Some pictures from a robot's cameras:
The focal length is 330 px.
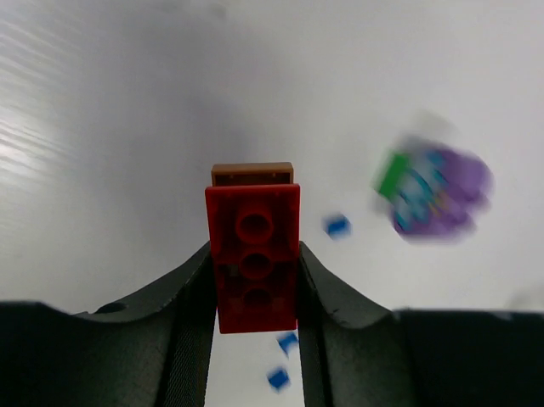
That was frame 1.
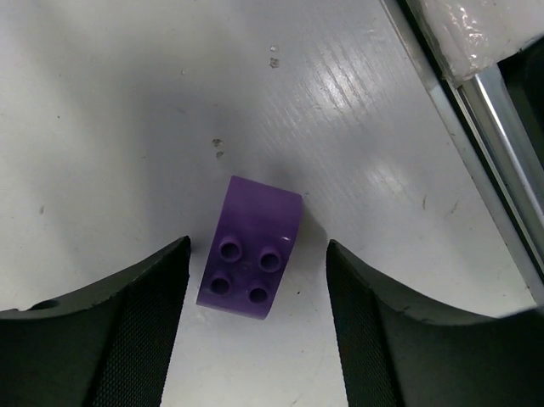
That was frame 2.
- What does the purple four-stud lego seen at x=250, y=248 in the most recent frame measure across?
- Probably around 3.1 cm.
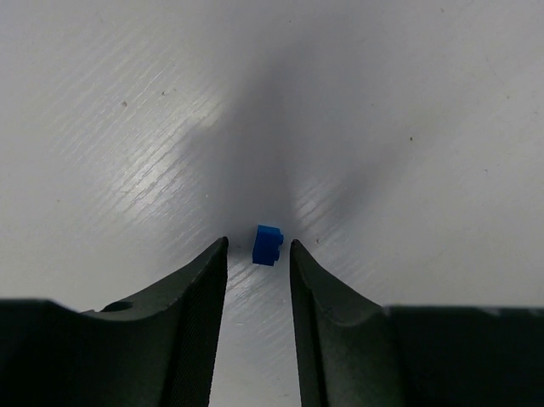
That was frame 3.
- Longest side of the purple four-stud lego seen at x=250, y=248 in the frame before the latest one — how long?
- I make the purple four-stud lego seen at x=250, y=248 in the frame before the latest one about 5.6 cm.
